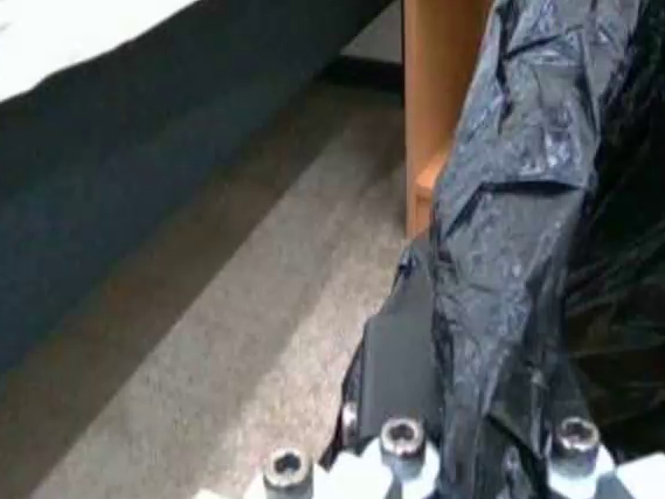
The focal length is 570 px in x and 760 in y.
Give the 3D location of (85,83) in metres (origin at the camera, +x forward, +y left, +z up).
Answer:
(0.444, 0.176, 0.089)

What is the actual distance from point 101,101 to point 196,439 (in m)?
0.286

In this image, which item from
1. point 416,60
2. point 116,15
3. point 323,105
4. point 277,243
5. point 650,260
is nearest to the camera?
point 650,260

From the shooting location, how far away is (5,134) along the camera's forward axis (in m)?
0.395

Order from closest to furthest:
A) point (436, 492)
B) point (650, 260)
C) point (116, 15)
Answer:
point (436, 492) → point (650, 260) → point (116, 15)

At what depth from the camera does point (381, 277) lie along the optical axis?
786 millimetres

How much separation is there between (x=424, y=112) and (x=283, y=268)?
257mm

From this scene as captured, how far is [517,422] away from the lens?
8.8 centimetres

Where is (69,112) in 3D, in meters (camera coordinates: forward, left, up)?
(0.437, 0.185, 0.072)

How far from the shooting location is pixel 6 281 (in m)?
0.417

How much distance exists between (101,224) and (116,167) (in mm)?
37

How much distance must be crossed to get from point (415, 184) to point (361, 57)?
0.509m

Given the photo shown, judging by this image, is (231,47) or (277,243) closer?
(231,47)

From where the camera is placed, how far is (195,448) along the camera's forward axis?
0.612 meters

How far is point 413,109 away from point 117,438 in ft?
1.550

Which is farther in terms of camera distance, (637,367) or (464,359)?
(637,367)

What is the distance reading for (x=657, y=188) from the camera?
17.5cm

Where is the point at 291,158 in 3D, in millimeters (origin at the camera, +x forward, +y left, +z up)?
(1038, 68, 118)

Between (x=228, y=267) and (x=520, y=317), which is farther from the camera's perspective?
(x=228, y=267)

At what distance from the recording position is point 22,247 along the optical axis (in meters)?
0.424

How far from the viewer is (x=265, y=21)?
2.118ft

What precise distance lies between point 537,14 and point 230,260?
74.1 centimetres

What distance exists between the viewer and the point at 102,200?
48.2cm
